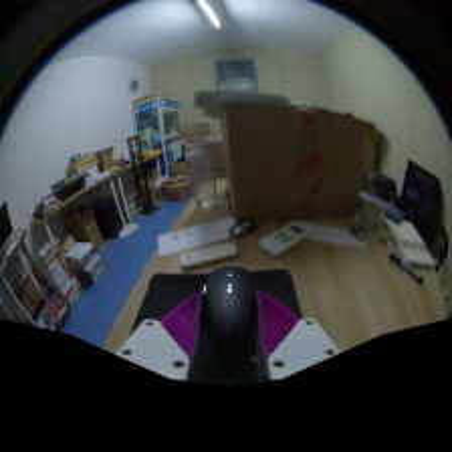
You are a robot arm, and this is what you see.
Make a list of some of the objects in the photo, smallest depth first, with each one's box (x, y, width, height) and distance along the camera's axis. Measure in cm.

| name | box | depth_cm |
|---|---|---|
| black mouse pad | [131, 270, 170, 63] | 28.2 |
| white remote control | [180, 242, 56, 26] | 34.5 |
| white remote control | [258, 222, 49, 36] | 36.5 |
| white paper sheet | [303, 222, 64, 26] | 37.4 |
| large cardboard box | [222, 103, 153, 119] | 38.4 |
| white paper sheet | [157, 218, 79, 38] | 45.2 |
| clear plastic cup | [186, 143, 30, 67] | 47.5 |
| book stack | [65, 242, 38, 47] | 110.3 |
| white paper sheet | [67, 242, 26, 18] | 114.8 |
| large cardboard box | [65, 208, 38, 42] | 147.9 |
| large cardboard box | [95, 147, 18, 25] | 187.2 |
| blue white display cabinet | [133, 97, 49, 83] | 260.3 |
| large cardboard box | [182, 123, 28, 20] | 298.4 |

